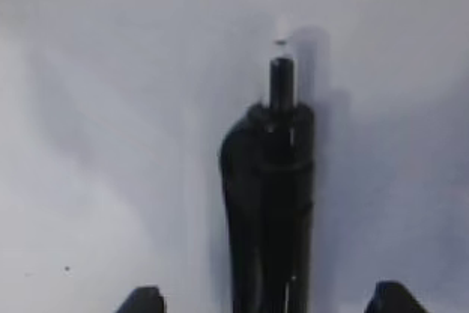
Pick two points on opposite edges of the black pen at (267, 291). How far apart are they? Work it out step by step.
Actual size ≈ 1.4 cm
Edges: (232, 291), (307, 291)
Size in pixels = 307 - 232 = 75 px
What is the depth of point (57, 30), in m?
0.13
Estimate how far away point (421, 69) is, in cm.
12.4
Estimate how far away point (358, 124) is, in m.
0.13
